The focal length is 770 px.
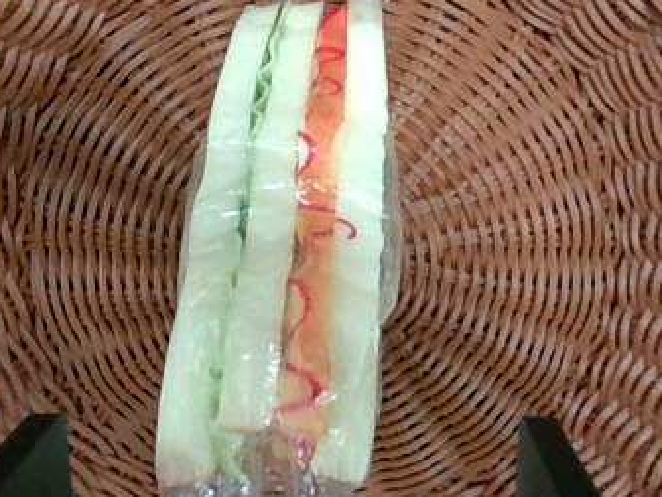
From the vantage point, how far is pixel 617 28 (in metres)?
0.233

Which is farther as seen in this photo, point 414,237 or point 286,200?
point 414,237

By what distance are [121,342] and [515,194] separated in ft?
0.501

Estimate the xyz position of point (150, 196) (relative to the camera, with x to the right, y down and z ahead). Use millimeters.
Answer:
(-64, -19, 274)

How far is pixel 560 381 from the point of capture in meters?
0.288

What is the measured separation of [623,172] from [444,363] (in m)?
0.095

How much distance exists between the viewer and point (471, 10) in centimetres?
25.7

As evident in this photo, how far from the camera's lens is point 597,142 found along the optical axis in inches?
10.61

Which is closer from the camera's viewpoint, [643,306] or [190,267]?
[190,267]

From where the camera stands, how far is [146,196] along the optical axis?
0.274m

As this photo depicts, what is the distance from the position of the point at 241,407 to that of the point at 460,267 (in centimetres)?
12.4

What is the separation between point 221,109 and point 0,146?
0.094 m

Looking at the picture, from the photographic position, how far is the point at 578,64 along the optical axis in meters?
0.260

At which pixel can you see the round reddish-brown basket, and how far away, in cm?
(607, 154), 27.0 cm

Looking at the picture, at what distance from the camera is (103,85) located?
265 millimetres

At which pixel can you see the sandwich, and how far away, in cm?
(284, 292), 18.6 cm

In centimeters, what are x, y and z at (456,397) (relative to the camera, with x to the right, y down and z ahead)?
(4.7, 5.5, 28.9)

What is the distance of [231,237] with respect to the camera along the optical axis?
7.64 inches

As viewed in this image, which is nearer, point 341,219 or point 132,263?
point 341,219
